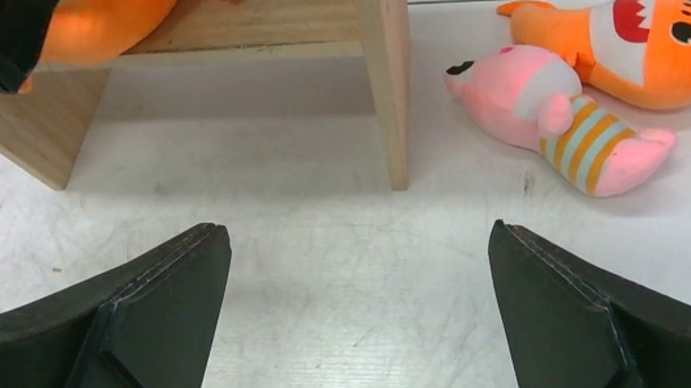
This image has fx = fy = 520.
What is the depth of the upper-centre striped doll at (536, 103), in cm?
44.8
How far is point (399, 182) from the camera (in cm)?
50.1
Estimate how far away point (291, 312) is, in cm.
47.0
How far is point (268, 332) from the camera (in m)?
0.464
